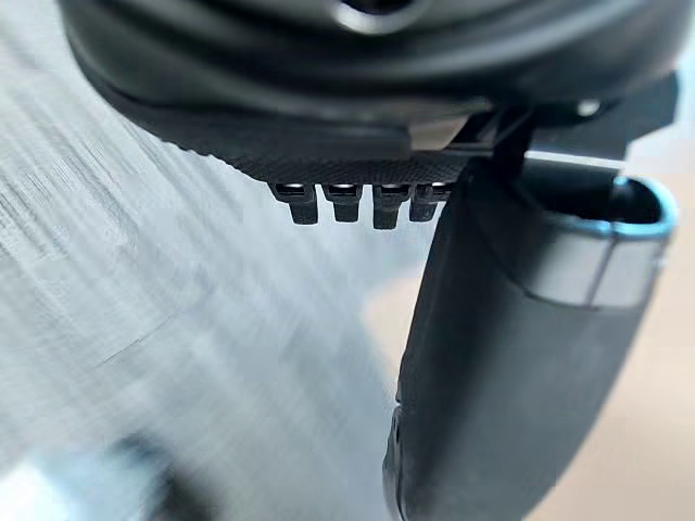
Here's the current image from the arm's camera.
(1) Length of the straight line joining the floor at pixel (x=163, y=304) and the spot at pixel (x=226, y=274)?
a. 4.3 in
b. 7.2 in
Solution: a
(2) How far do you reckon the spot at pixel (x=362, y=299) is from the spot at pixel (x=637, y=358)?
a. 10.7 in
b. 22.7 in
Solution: b
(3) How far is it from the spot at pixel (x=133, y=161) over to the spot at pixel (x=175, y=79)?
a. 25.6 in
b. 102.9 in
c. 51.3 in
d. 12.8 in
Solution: a
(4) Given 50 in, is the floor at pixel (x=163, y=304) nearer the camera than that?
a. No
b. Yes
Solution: b
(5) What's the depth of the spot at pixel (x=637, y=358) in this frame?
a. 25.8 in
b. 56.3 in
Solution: a
